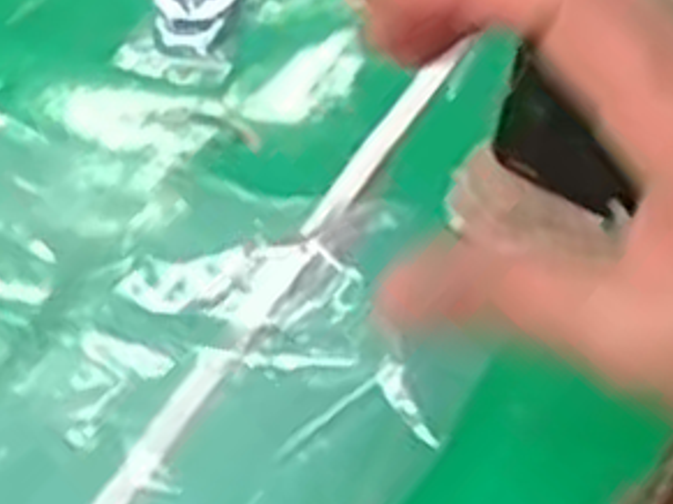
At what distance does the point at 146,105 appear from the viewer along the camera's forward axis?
2.030ft

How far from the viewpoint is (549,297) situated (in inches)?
13.64

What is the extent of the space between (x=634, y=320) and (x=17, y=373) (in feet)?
0.889

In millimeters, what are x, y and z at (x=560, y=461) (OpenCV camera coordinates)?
(73, 67, 514)

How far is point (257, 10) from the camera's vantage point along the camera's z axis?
640mm

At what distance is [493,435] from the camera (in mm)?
515

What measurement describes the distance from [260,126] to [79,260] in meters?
0.088

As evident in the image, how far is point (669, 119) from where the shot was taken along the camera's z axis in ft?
1.119

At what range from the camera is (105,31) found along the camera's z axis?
25.28 inches

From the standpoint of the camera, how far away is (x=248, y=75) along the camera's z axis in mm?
619

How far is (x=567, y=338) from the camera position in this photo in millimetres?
350

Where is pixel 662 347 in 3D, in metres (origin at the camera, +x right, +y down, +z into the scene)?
(0.071, 0.021, 0.346)

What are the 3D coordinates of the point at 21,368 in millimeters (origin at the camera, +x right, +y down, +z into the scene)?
(-108, 40, 551)

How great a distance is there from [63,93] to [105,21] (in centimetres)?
4.0

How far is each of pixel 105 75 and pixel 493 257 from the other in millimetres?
319

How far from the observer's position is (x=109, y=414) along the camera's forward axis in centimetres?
53.8
